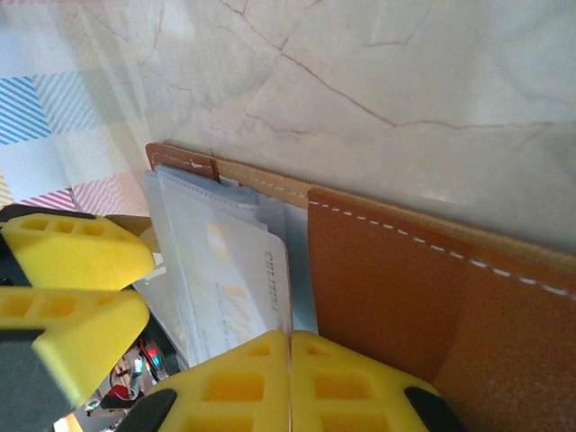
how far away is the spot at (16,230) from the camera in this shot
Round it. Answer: Around 6 inches.
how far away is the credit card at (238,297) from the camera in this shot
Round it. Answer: Around 4 inches.
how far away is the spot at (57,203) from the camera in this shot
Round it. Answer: Around 22 inches.
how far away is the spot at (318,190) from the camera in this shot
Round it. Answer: Around 3 inches.
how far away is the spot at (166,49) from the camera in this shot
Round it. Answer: Around 4 inches.
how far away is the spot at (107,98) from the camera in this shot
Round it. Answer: Around 7 inches.
